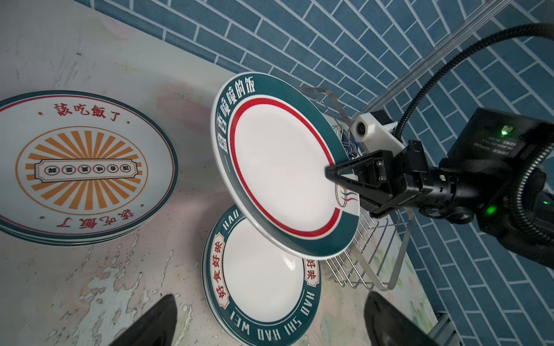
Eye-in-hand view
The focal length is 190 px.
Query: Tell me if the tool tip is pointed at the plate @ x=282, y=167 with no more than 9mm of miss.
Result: No.
